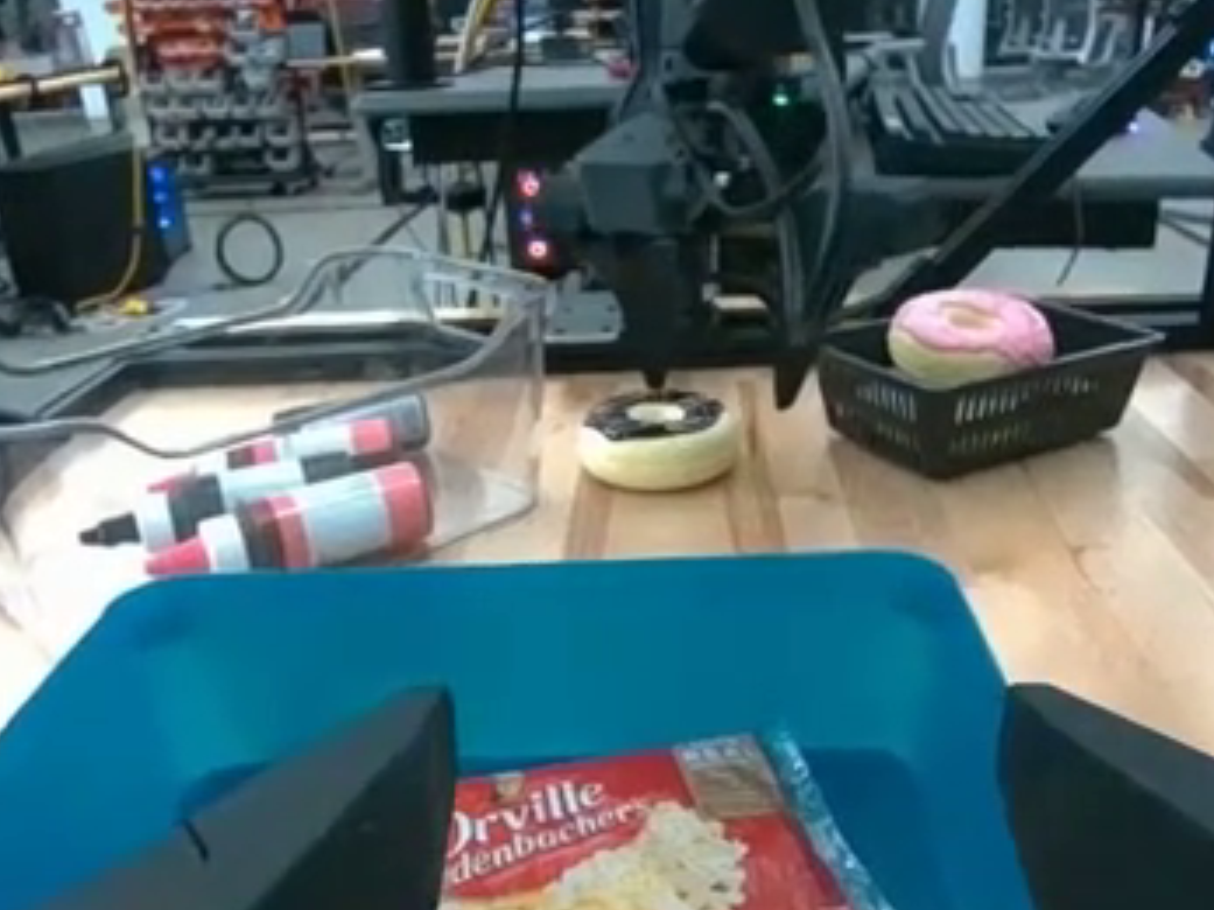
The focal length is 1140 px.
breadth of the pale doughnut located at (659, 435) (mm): 80
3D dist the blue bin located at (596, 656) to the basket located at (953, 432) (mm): 269
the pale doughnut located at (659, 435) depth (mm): 558
